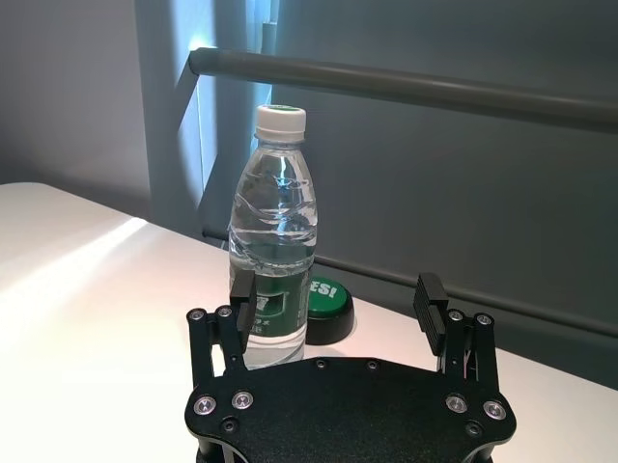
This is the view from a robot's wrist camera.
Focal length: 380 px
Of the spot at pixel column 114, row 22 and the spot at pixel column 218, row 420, the spot at pixel column 218, row 420 is lower.
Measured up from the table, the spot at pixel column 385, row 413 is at 0.17 meters.
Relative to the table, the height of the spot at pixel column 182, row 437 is 0.00 meters.
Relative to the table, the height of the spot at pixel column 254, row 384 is 0.17 meters.
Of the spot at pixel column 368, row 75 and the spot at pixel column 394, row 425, the spot at pixel column 394, row 425 is lower.
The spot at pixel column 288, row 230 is 0.16 meters above the table.
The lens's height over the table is 0.26 meters.
